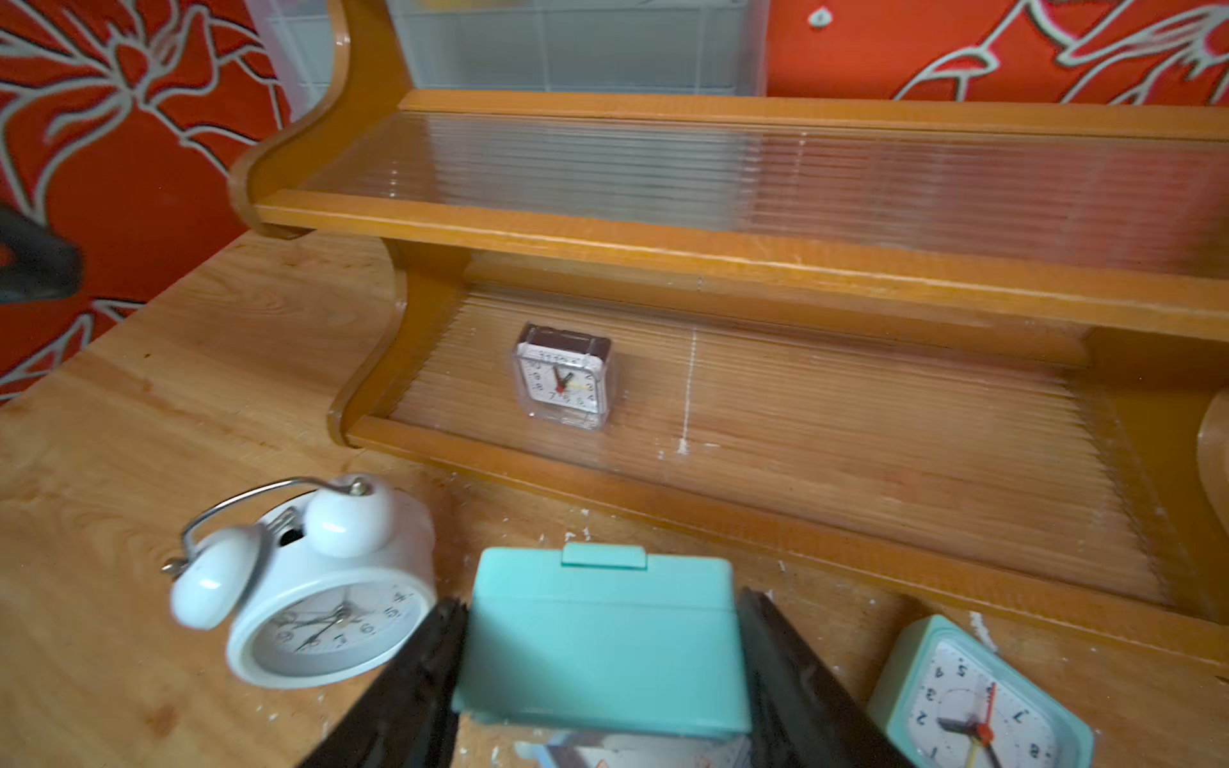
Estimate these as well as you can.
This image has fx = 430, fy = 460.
The true width of the tiny square clock @ (x=561, y=361) is 6.2 cm.
